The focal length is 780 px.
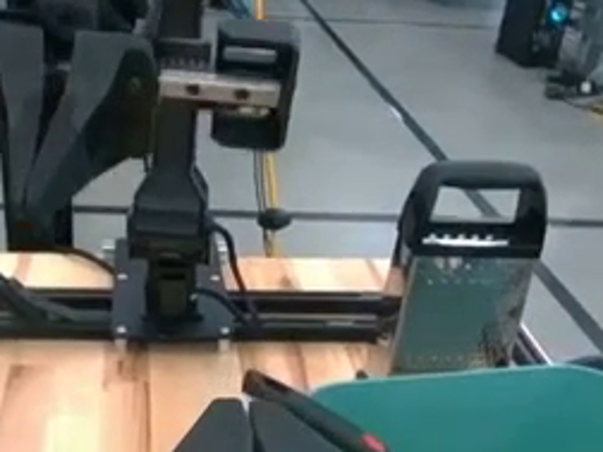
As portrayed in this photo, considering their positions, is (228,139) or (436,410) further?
(436,410)

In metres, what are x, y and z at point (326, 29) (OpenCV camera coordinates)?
(0.162, -1.510, 6.295)

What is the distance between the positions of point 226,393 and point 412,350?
0.180 m

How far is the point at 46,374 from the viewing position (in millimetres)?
726

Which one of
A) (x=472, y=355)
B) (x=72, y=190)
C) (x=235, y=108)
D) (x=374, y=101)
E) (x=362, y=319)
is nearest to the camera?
(x=72, y=190)

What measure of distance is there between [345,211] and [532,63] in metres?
2.978

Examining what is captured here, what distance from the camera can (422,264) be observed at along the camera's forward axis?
67.6 cm

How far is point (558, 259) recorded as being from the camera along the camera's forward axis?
3.102 m

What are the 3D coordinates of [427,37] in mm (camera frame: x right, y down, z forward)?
(916, -1417, 6259)

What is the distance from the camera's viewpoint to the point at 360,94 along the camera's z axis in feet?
16.052

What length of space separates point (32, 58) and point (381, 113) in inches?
171.17

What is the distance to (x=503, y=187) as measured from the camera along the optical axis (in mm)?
676

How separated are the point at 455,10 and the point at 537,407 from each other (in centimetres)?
675.9

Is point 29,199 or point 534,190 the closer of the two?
point 29,199

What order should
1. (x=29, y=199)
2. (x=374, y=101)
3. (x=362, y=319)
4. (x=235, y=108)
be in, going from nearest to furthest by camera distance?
(x=29, y=199) < (x=235, y=108) < (x=362, y=319) < (x=374, y=101)

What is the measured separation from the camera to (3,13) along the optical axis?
308mm

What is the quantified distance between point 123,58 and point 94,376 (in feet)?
1.665

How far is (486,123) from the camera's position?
4569 millimetres

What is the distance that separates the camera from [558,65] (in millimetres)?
5568

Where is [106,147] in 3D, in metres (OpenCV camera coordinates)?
(-0.079, -0.032, 0.309)

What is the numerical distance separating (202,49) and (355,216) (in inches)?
116.32

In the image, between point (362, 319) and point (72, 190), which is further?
point (362, 319)

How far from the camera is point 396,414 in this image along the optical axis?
0.593m
